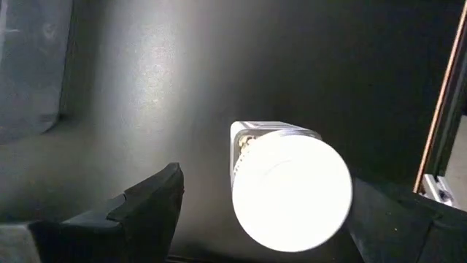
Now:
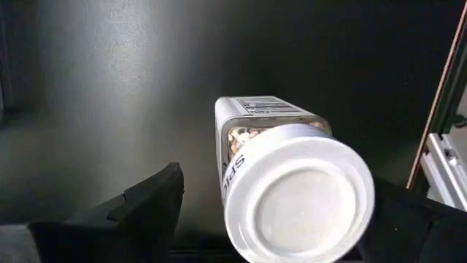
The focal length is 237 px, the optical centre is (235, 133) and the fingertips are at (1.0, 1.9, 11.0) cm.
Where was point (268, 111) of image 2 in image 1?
[274, 127]
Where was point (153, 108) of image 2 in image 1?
[178, 127]
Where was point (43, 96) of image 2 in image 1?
[89, 108]
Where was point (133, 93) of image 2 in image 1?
[163, 113]
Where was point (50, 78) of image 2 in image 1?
[98, 95]
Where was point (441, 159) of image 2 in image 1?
[435, 199]
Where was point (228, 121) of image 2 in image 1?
[239, 132]
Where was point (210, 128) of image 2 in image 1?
[226, 149]
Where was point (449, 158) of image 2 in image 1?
[443, 200]
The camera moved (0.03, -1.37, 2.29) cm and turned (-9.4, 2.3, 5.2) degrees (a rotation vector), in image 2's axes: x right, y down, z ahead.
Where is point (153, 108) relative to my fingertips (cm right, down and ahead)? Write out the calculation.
Same point in image 1: (178, 127)
Lens distortion: small
Corrected for the turn = (178, 127) rotated by (9.4, -2.3, -5.2) degrees = (165, 93)
Parallax in y = 93 - 108 = -15 px
Pixels from centre = 93 - 133 = -40 px
Depth = (focal length · move down - pixels from centre · move ahead) / parallax = (237 · (-1.37) - (-40) · 2.29) / (-15) = (-324.69 - (-91.6)) / (-15) = -233.09 / (-15) = 15.5 cm
Right of the camera = (x - centre x) · depth / focal length = (153 - 235) · 15.5 / 237 = -5.4 cm
Down from the camera = (y - centre y) · depth / focal length = (108 - 133) · 15.5 / 237 = -1.6 cm
Offset = (right, down, depth) - fingertips = (-5.4, -1.6, 15.5) - (1.0, 1.9, 11.0) = (-6.4, -3.5, 4.5) cm
Would the fingertips close on that exact spot? no
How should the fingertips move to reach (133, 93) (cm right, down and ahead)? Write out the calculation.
Same point in image 1: (163, 113)
Lens distortion: small
Corrected for the turn = (163, 113) rotated by (9.4, -2.3, -5.2) degrees = (147, 80)
Parallax in x = 147 - 133 = 14 px
Pixels from centre = 147 - 235 = -88 px
Depth = (focal length · move right - pixels from centre · move ahead) / parallax = (237 · 0.03 - (-88) · 2.29) / 14 = (7.11 - (-201.52)) / 14 = 208.63 / 14 = 14.9 cm
Right of the camera = (x - centre x) · depth / focal length = (133 - 235) · 14.9 / 237 = -6.4 cm
Down from the camera = (y - centre y) · depth / focal length = (93 - 133) · 14.9 / 237 = -2.5 cm
Offset = (right, down, depth) - fingertips = (-6.4, -2.5, 14.9) - (1.0, 1.9, 11.0) = (-7.4, -4.4, 3.9) cm
Would the fingertips close on that exact spot? no
